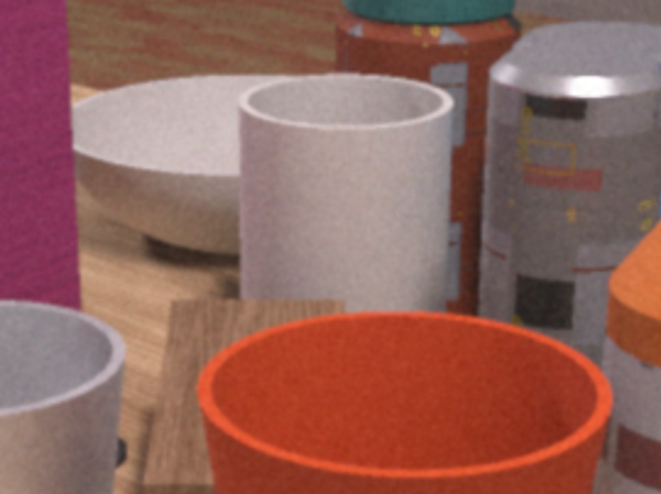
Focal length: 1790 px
For the mug at (346, 191) versus the surface at (615, 412), the deeper object is the mug at (346, 191).
Relative to the camera, the surface at (55, 421) sits at a depth of 40cm.
The camera's distance to the surface at (153, 118) comes out to 85cm.
Along the camera's viewing axis, the surface at (429, 250) is 61cm out.
The direct distance between the surface at (153, 118) and the surface at (615, 412) works out to 42cm.
